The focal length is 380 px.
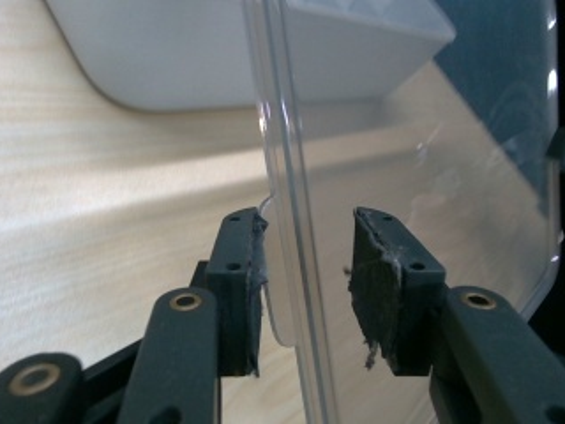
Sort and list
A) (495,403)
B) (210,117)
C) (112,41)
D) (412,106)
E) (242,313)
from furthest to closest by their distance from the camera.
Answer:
(210,117) → (412,106) → (112,41) → (242,313) → (495,403)

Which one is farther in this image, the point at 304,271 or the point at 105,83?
the point at 105,83

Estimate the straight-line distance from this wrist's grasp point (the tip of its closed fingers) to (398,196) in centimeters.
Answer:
8.2

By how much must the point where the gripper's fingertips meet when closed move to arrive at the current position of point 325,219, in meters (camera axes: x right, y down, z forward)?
(0.007, -0.005, 0.020)

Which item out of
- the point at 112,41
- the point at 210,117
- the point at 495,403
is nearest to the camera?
the point at 495,403

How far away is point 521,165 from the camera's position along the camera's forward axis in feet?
0.911

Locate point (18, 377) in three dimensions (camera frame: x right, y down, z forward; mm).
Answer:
(-37, 23, 53)

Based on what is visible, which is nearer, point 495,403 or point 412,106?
point 495,403

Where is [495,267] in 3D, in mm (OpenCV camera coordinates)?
(137, 36, 248)

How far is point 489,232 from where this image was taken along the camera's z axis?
24.4 centimetres

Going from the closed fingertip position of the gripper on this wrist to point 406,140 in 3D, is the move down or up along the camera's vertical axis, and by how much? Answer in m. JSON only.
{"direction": "up", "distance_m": 0.042}

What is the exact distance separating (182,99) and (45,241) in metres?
0.098

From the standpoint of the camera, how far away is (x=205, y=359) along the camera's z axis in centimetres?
5.6

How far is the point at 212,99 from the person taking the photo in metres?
0.212

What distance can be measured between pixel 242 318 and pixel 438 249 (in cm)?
16.0

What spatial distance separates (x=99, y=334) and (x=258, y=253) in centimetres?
8.0

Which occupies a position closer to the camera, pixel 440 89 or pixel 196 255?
pixel 196 255

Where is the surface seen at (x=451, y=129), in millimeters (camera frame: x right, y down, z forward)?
(93, -46, 213)

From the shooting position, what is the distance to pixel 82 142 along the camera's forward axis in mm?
168

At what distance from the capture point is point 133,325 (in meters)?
0.142

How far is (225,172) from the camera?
0.211 meters

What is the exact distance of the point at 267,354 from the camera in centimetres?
17.0

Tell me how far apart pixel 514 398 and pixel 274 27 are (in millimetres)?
88

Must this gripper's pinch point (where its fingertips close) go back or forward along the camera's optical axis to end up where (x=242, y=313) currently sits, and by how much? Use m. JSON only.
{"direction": "back", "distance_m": 0.039}

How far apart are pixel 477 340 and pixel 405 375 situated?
0.082 ft

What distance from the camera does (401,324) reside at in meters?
0.076
